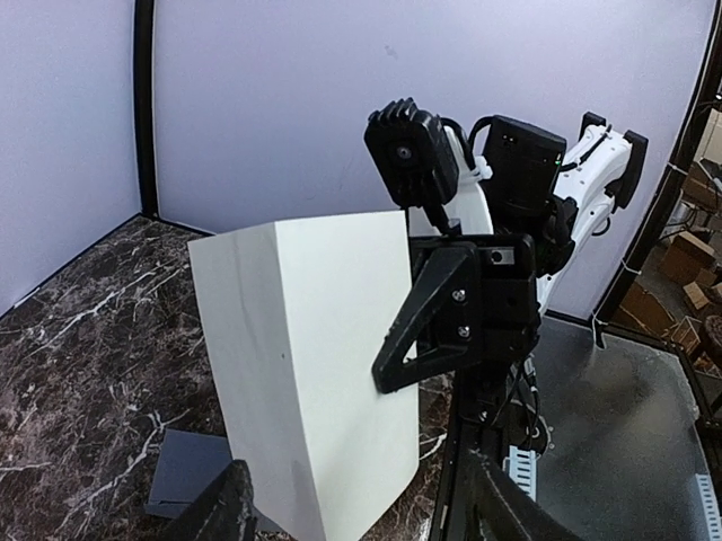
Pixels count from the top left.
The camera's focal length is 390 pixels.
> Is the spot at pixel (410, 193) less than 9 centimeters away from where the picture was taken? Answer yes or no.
no
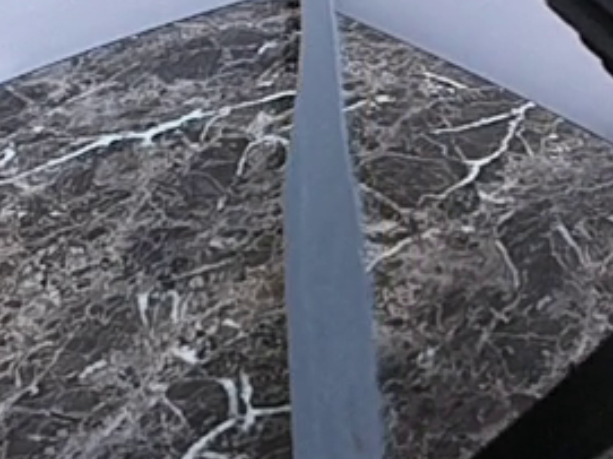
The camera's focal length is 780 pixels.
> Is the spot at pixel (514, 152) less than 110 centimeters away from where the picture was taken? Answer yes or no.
yes
